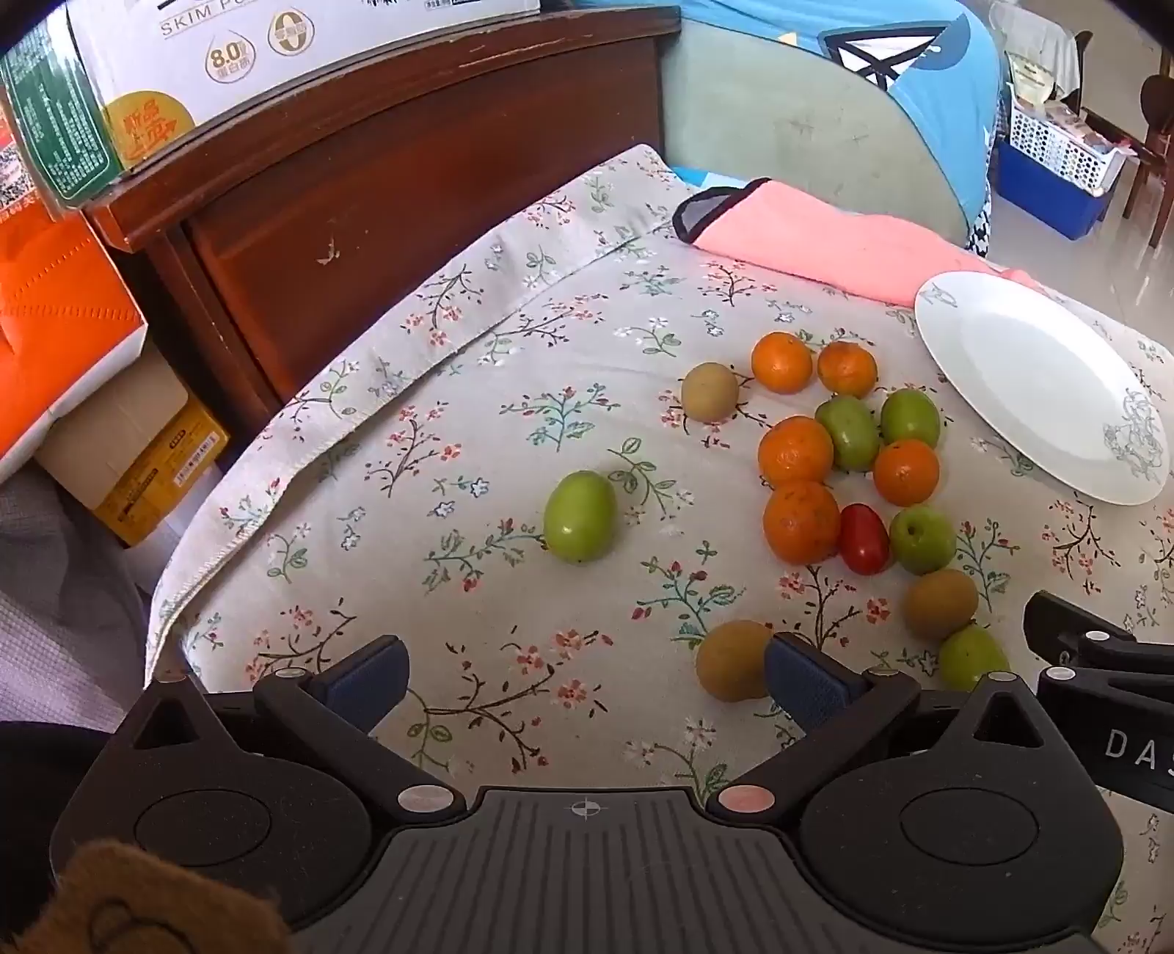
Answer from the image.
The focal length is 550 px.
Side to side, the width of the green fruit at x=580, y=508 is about 3 cm.
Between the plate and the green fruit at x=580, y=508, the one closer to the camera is the green fruit.
